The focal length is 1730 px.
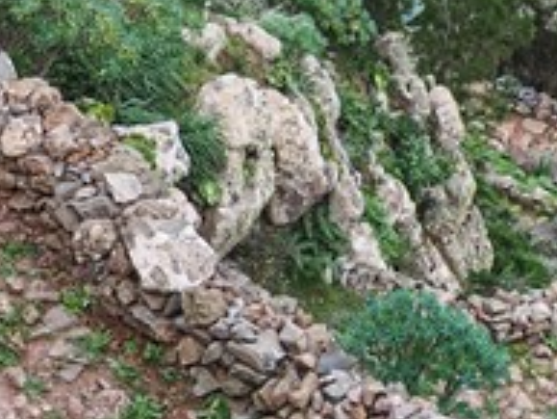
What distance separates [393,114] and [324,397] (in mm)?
4727

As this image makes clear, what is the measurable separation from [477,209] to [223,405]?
4907 mm

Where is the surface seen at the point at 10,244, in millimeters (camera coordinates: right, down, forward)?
(-1399, 181, 9194)

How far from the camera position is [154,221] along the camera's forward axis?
8921 mm

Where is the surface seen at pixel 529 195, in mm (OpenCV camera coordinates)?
(2017, -116, 13767)

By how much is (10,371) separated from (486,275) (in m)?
4.59

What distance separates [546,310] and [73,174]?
3.32 m

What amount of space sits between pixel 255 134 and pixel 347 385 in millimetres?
2336

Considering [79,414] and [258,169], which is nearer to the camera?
[79,414]

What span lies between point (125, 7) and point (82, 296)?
2258mm

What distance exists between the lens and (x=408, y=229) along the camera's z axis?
1153cm

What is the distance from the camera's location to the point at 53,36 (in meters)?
10.3

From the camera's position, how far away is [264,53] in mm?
11344

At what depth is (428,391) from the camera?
9.05 m

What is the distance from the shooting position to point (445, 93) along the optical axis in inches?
554

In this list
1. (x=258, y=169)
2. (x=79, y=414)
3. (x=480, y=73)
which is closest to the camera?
(x=79, y=414)

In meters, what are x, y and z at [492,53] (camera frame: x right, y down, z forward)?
(1.82, -1.33, 14.62)

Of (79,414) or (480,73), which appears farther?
(480,73)

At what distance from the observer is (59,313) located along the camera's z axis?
8.95 m

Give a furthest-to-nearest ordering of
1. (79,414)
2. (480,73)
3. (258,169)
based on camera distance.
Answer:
(480,73)
(258,169)
(79,414)

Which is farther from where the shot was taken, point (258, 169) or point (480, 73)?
point (480, 73)

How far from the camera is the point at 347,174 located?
1114 cm

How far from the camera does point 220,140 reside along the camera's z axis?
10.1 m
